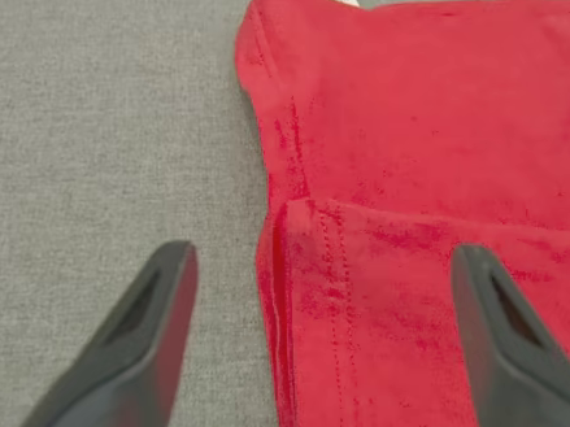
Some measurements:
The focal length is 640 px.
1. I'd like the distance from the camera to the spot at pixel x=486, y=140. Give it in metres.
0.264 m or so.
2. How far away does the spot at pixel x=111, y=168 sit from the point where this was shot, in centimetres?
Approximately 25.5 cm.
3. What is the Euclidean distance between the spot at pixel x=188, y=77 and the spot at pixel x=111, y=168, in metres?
The distance is about 0.065 m.
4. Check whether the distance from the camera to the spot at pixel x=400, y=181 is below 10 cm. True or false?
False.
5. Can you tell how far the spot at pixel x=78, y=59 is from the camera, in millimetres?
It's about 304 mm away.
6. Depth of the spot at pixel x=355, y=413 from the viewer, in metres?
0.179 m.
